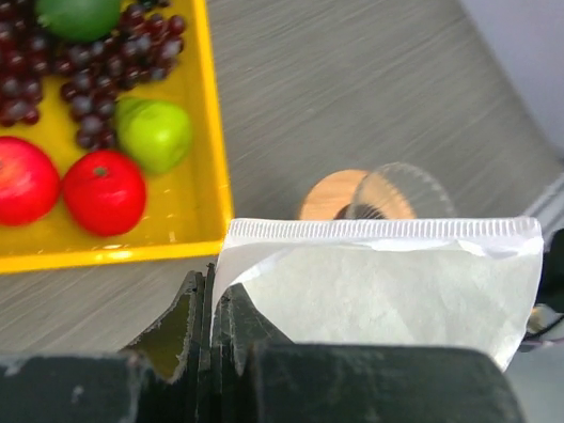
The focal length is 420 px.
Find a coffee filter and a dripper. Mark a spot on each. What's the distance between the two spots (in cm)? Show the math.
Coffee filter: pixel (382, 294), depth ~ 14.3 cm
Dripper: pixel (403, 191), depth ~ 33.4 cm
Offset in the image plane ~ 10.4 cm
Depth offset = 33.4 - 14.3 = 19.1 cm
Total distance = sqrt(offset in the image plane**2 + depth offset**2) = sqrt(10.4**2 + 19.1**2) = 21.7 cm
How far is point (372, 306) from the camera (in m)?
0.143
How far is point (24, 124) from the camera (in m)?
0.407
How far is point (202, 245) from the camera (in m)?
0.385
